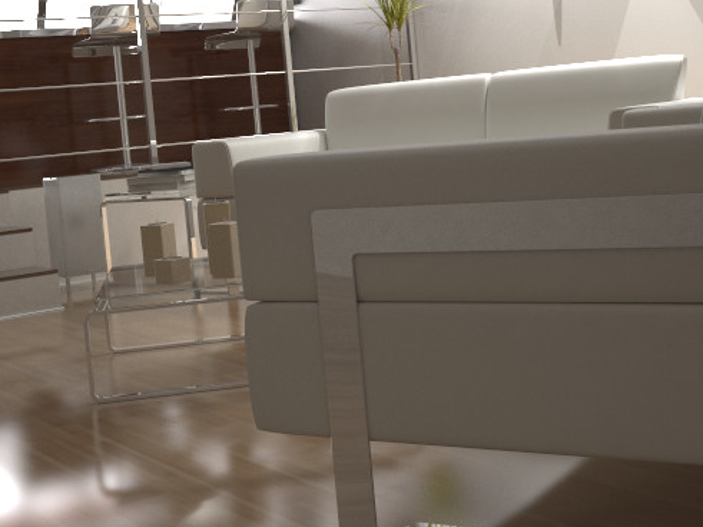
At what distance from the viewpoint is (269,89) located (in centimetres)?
747

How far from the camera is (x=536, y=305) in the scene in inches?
61.6

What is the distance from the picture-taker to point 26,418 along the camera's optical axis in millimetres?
2926

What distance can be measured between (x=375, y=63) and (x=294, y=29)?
89cm

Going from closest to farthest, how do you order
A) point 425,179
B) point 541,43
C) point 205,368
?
point 425,179
point 205,368
point 541,43

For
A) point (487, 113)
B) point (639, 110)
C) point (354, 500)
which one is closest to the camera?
point (354, 500)

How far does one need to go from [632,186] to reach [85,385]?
2.08 m

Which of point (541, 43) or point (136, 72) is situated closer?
point (541, 43)

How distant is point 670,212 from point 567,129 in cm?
301

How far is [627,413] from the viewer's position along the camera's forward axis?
1518 millimetres

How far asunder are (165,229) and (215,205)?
0.17 meters

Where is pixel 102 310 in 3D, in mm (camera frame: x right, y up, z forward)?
(-591, -108, 2997)

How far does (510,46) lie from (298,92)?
2017mm

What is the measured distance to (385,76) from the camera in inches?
267

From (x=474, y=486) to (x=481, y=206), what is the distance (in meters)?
0.69

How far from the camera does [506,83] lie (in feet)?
15.0

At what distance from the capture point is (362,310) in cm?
170

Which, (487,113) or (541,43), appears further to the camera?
(541,43)

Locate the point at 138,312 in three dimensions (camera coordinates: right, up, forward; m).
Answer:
(-0.75, -0.17, 4.47)

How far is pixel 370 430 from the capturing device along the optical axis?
67.8 inches

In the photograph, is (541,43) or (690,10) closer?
(690,10)

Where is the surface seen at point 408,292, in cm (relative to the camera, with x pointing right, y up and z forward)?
(8, -4, 166)

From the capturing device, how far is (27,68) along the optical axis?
668cm
